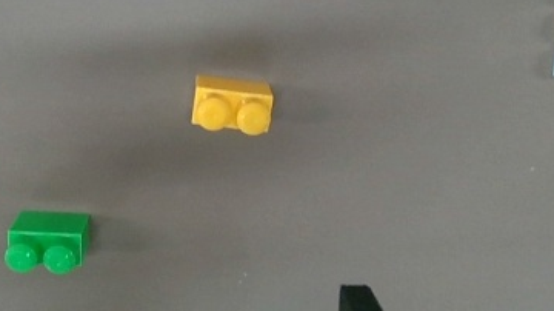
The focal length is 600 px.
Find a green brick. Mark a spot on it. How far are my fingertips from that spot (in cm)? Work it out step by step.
Where the fingertips would meet: at (165, 296), depth ≈ 16.4 cm
Green brick: at (48, 244), depth ≈ 49.8 cm
Forward = object depth − fingertip depth = 49.8 − 16.4 = 33.4 cm
Right of the fingertips ≈ -11.9 cm
Down from the fingertips ≈ 8.2 cm
Total distance = √(forward² + right² + down²) = √(33.4² + (-11.9)² + 8.2²) = 36.4 cm
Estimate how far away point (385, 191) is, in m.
0.537
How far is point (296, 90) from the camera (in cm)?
51.0
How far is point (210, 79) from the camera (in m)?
0.495
